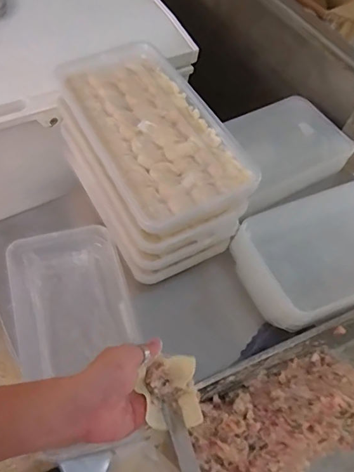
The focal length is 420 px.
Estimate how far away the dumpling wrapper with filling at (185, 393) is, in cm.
48.3
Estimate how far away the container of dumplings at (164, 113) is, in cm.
61.0
